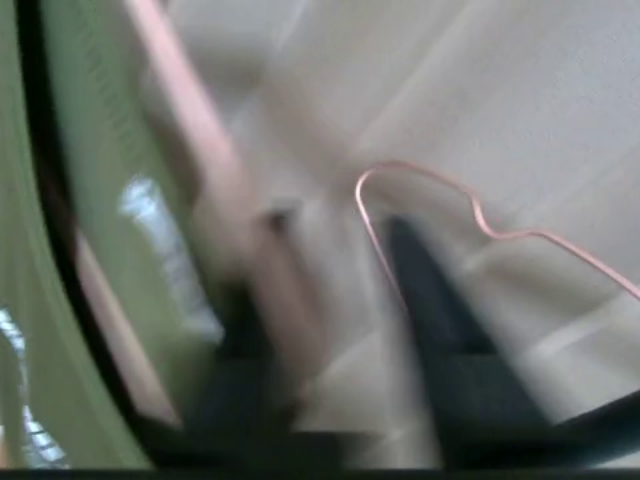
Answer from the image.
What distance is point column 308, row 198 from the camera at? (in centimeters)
44.8 cm or so.
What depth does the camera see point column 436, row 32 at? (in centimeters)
Approximately 32.1 cm.
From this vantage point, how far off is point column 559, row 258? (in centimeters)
It's about 49.6 cm away.
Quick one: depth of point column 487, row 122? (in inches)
I'd say 14.6 in.
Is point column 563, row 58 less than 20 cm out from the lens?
no
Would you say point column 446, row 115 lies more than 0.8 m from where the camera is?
no
